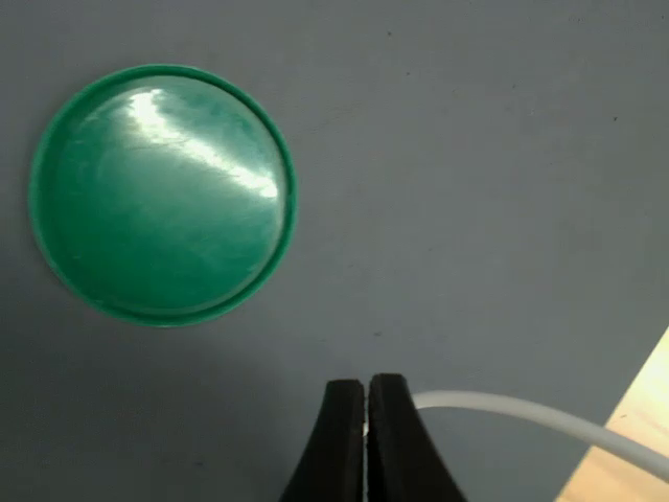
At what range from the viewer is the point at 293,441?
0.534ft
